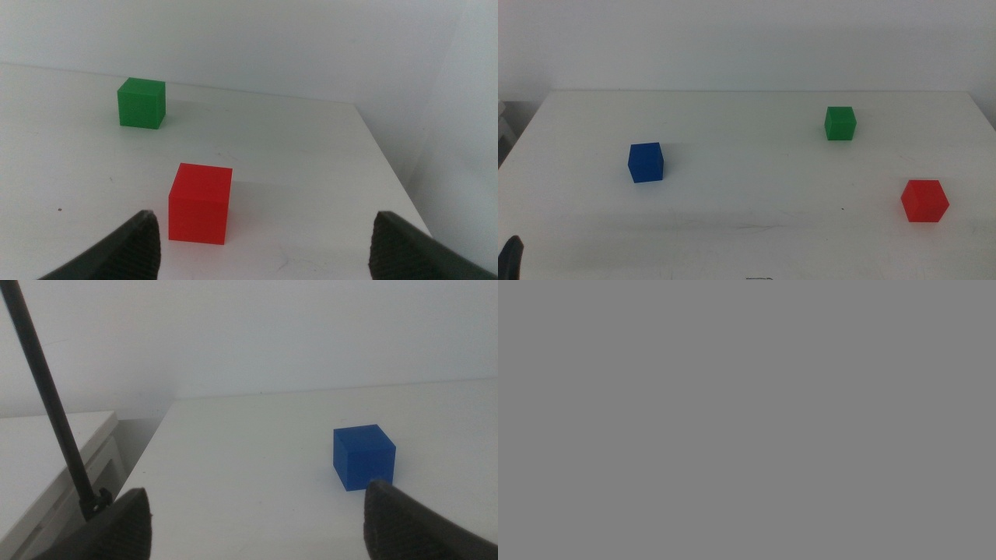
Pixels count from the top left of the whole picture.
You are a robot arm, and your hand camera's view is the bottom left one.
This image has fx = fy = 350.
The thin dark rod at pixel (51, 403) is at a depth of 43 cm.
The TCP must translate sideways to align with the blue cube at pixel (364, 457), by 11 cm to the right.
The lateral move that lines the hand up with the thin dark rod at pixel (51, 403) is 24 cm to the left.
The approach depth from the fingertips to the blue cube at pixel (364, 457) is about 23 cm.
